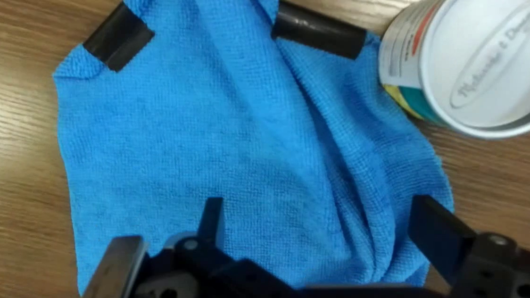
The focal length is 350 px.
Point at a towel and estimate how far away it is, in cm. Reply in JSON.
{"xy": [244, 118], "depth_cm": 21.4}
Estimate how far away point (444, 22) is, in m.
0.14
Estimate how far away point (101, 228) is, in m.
0.24
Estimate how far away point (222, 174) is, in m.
0.23
